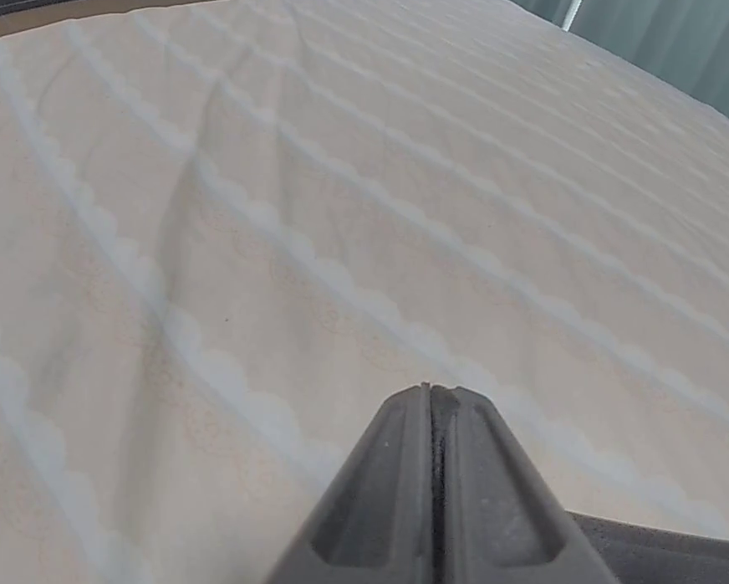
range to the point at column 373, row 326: 8.6 in
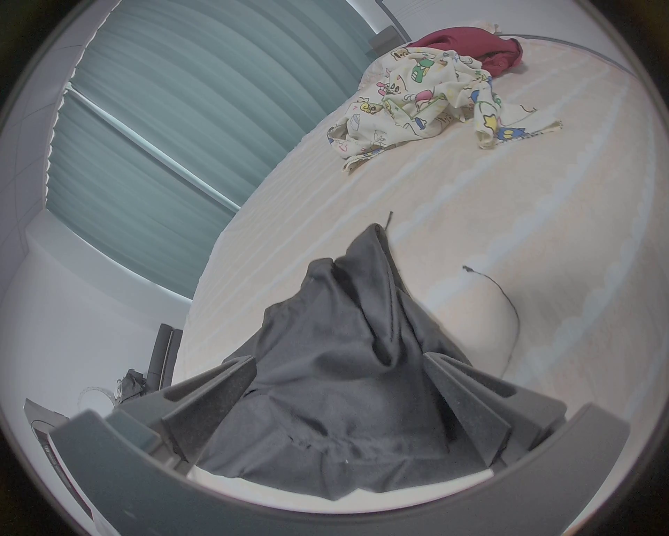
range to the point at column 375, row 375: 4.5 in
